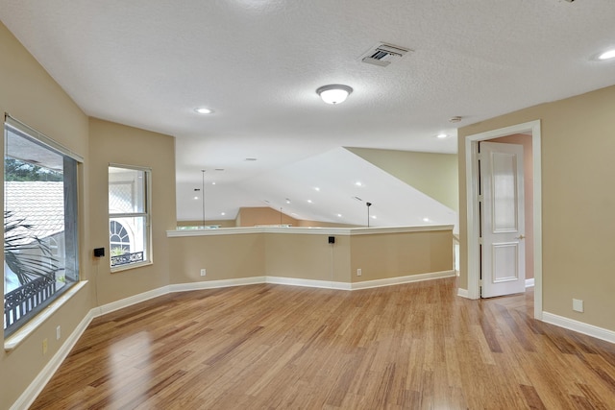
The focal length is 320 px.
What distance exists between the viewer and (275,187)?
37.7 feet

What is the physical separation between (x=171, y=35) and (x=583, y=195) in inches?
159

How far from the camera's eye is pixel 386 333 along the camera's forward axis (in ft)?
11.3

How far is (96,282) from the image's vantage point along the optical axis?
4000 mm

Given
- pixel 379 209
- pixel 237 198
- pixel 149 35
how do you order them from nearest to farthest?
pixel 149 35 → pixel 379 209 → pixel 237 198

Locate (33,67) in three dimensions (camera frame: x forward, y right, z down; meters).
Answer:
(2.40, -2.04, -1.02)

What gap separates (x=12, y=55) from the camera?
209 centimetres

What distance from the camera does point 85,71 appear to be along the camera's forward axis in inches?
103

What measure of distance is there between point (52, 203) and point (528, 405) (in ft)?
13.5

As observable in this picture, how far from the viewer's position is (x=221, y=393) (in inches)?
92.9

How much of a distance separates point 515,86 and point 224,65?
2.69 meters

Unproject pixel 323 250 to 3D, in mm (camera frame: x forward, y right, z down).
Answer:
(5352, 262, 747)

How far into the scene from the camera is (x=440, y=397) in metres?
2.26

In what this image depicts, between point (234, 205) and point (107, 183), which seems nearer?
point (107, 183)

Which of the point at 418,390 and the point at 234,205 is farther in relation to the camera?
the point at 234,205

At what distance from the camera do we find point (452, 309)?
4.16 meters

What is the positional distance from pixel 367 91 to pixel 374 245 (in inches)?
113

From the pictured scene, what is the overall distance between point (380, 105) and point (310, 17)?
73.6 inches

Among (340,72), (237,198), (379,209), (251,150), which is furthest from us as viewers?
(237,198)

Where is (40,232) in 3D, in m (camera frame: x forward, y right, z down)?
(2.69, -2.22, 0.23)

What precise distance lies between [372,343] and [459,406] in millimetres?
1103

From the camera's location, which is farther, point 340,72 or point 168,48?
point 340,72

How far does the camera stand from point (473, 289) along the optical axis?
14.9ft
